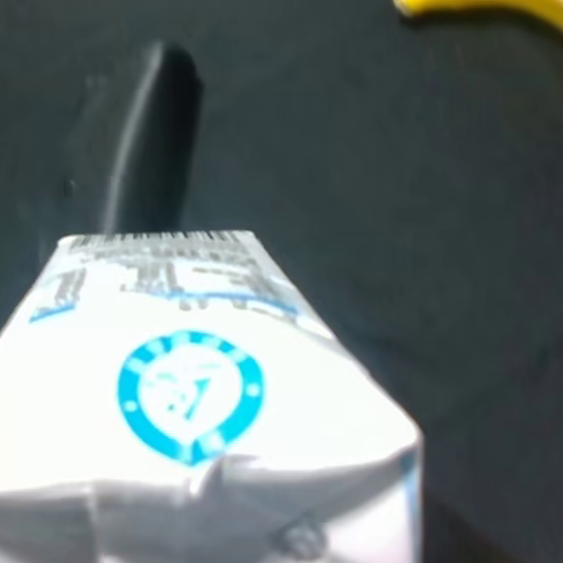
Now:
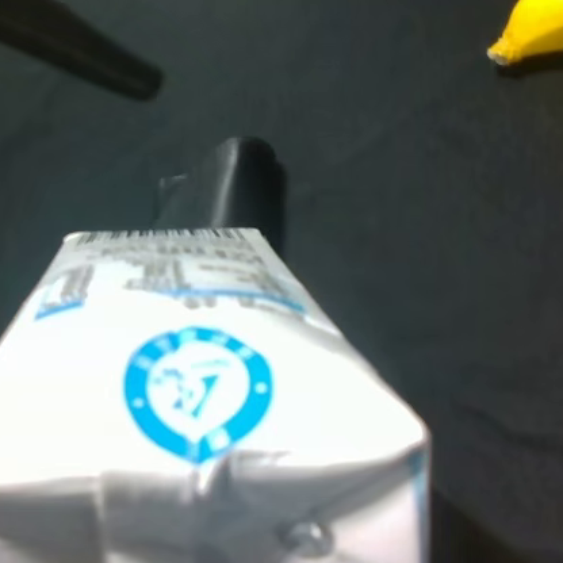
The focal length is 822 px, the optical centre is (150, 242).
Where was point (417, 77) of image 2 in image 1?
[332, 16]
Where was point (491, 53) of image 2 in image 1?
[397, 1]
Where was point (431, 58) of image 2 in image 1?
[347, 1]
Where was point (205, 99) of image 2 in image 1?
[140, 10]
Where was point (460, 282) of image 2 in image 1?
[337, 200]
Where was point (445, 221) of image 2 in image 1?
[334, 146]
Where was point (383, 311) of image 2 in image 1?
[267, 219]
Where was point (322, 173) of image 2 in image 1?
[235, 91]
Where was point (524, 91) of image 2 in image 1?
[421, 41]
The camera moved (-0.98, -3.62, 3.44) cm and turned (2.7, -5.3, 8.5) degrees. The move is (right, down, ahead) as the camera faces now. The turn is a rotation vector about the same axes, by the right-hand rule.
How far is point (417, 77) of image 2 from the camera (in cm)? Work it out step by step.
In image 1: (332, 16)
Lens distortion: small
With the camera's turn undone = (332, 16) rotated by (-2.7, 5.3, -8.5) degrees = (377, 22)
Disparity in y = 22 − 77 = -55 px
Pixels from centre = 22 − 242 = -220 px
Depth = (focal length × move down − pixels from centre × move ahead) / disparity = (822 × (-3.62) − (-220) × 3.44) / (-55) = (-2975.64 − (-756.8)) / (-55) = -2218.84 / (-55) = 40.3 cm
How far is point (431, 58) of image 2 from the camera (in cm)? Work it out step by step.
In image 1: (347, 1)
Lens distortion: small
With the camera's turn undone = (347, 1) rotated by (-2.7, 5.3, -8.5) degrees = (390, 5)
Disparity in y = 5 − 58 = -53 px
Pixels from centre = 5 − 242 = -237 px
Depth = (focal length × move down − pixels from centre × move ahead) / disparity = (822 × (-3.62) − (-237) × 3.44) / (-53) = (-2975.64 − (-815.28)) / (-53) = -2160.36 / (-53) = 40.8 cm
